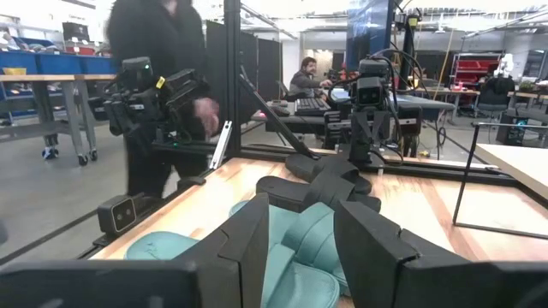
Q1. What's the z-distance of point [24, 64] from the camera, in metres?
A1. 2.514

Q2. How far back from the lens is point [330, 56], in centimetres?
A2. 480.9

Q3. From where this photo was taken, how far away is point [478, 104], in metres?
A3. 4.756

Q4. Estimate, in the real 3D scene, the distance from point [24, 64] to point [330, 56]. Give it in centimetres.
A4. 405.9

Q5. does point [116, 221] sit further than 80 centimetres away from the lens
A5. No.

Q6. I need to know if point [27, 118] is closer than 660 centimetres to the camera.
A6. Yes.

